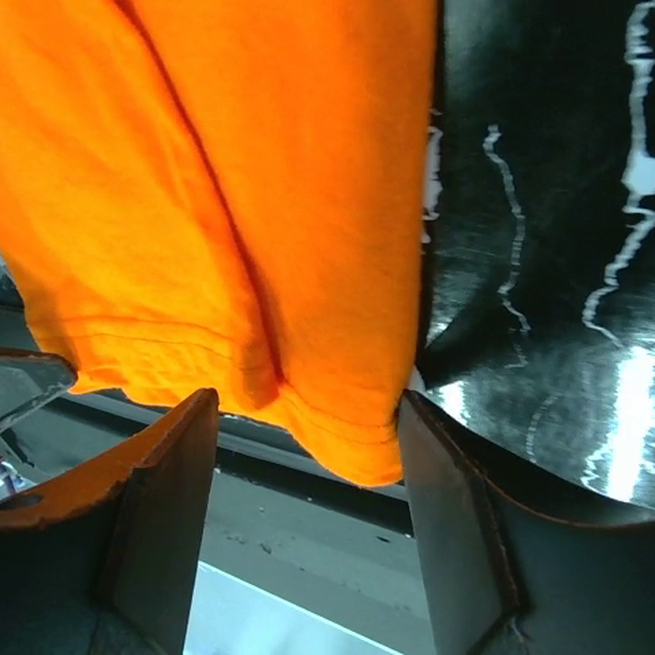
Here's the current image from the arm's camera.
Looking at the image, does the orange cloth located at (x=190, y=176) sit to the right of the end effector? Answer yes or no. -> no
